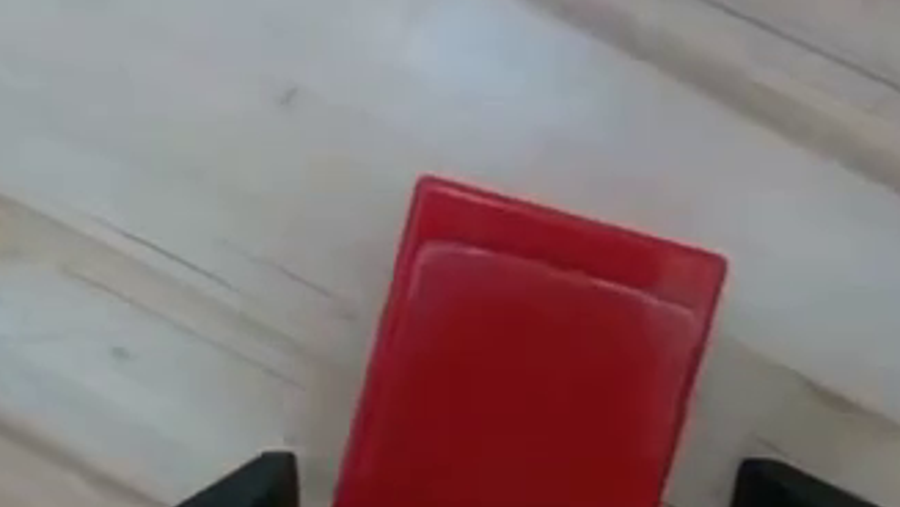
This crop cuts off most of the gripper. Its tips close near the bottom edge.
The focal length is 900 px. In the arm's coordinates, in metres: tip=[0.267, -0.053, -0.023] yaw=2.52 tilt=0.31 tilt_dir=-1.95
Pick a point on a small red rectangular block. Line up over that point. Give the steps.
Small red rectangular block: pixel (505, 480)
Spot straight below the gripper: (524, 495)
Gap right in the picture ≈ -0.002 m
Gap up in the picture ≈ 0.007 m
Picture right, in the arm's axes = (cos(yaw), sin(yaw)) = (cos(2.52), sin(2.52)) = (-0.813, 0.582)
Picture up, in the arm's axes = (-sin(yaw), cos(yaw)) = (-0.582, -0.813)
Move = gap right · picture right + gap up · picture up = -0.002 · (-0.813, 0.582) + 0.007 · (-0.582, -0.813) = (-0.002, -0.007) m
Goal = tip + move = (0.267, -0.053) + (-0.002, -0.007) = (0.265, -0.060) m
Length of the move = √((-0.002)² + (-0.007)²) = 0.007 m
Lined up before moving (within 0.02 m)? 0.007 < 0.02, so yes
